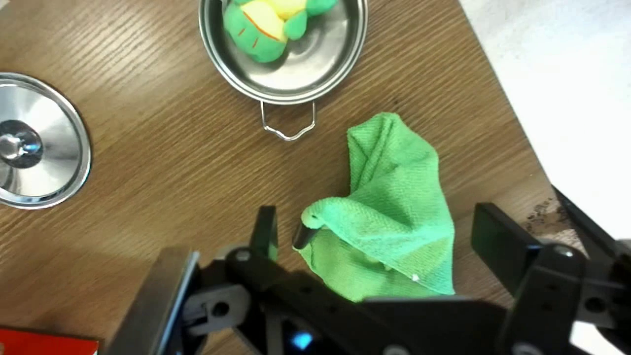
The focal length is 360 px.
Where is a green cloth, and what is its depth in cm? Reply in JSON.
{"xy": [394, 212], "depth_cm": 21.2}
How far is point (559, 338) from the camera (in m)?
0.072
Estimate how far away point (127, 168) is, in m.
0.266
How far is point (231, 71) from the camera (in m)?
0.225
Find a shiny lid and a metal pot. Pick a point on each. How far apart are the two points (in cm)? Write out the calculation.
Shiny lid: at (54, 142), depth ~ 25.5 cm
Metal pot: at (310, 64), depth ~ 24.8 cm
Offset in the image plane ~ 18.8 cm
Depth offset = 25.5 - 24.8 = 0.7 cm
Total distance = sqrt(offset in the image plane**2 + depth offset**2) = sqrt(18.8**2 + 0.7**2) = 18.8 cm
